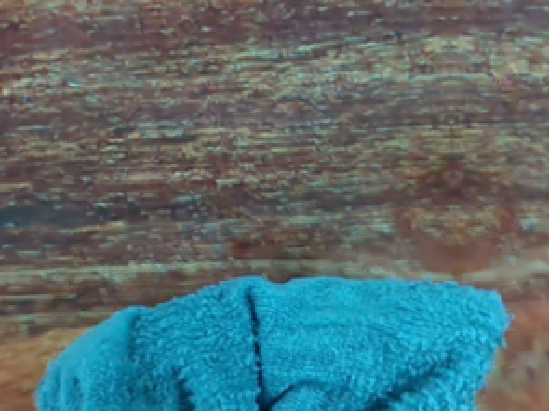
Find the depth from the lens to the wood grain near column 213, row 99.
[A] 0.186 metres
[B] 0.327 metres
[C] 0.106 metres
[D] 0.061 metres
B

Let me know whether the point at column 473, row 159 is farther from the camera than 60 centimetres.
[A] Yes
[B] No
B

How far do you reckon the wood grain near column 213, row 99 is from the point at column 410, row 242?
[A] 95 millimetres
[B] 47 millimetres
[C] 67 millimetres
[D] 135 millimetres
A

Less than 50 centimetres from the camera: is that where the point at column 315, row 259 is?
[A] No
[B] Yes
B

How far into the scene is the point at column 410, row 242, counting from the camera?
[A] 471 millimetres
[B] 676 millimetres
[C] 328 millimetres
C

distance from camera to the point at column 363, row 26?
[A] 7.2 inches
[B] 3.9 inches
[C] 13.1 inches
C

